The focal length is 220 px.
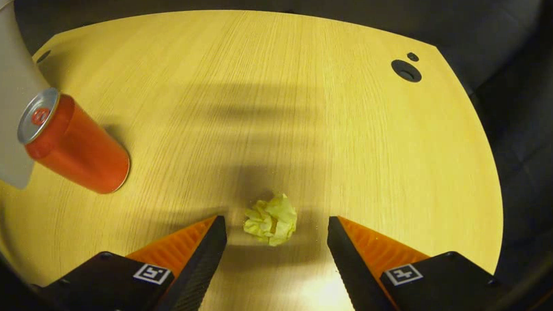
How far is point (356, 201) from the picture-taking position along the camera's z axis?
0.602 feet

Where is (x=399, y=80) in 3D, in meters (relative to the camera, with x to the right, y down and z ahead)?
(0.182, -0.119, 0.263)

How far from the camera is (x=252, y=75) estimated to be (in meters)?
0.245

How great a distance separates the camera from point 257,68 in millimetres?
251

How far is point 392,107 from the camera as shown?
0.777ft

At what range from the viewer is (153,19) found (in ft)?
1.002

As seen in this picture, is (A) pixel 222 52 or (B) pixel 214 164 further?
(A) pixel 222 52

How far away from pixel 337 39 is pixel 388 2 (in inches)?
5.75

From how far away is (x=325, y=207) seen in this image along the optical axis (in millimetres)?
180

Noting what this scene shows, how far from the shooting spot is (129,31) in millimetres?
286

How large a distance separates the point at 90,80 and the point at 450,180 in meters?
0.526

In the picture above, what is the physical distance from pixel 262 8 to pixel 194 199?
0.384 metres

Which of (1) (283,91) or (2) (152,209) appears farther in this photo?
(1) (283,91)

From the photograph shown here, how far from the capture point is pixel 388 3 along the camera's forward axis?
258 millimetres

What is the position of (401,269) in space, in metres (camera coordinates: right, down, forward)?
(0.056, 0.061, 0.074)

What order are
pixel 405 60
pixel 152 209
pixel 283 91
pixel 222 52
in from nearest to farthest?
pixel 152 209, pixel 283 91, pixel 222 52, pixel 405 60

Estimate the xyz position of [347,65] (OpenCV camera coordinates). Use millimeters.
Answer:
(101, -139, 267)

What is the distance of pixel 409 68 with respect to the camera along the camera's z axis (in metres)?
0.278

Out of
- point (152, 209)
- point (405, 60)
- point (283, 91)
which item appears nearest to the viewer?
point (152, 209)

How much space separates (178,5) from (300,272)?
513mm

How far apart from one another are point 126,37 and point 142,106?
0.232 meters

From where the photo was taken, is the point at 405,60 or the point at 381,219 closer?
the point at 381,219

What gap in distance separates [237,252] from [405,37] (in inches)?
19.83
